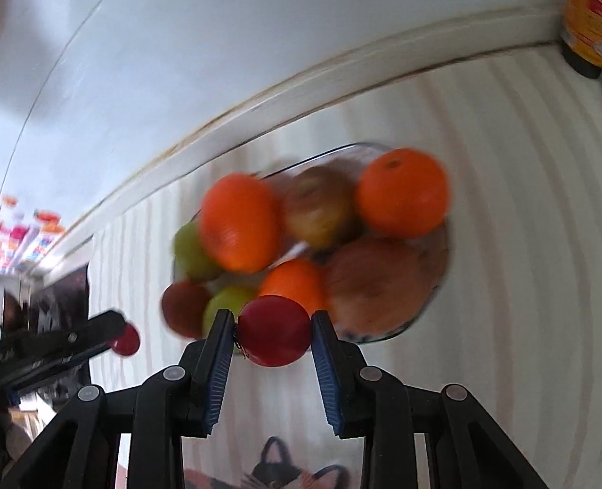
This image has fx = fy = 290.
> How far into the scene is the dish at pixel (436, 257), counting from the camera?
Roughly 7.4 in from the viewpoint.
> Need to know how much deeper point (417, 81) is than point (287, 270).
It's 1.4 in deeper.
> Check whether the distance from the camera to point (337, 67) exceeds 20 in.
no
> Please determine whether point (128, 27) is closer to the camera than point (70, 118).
yes
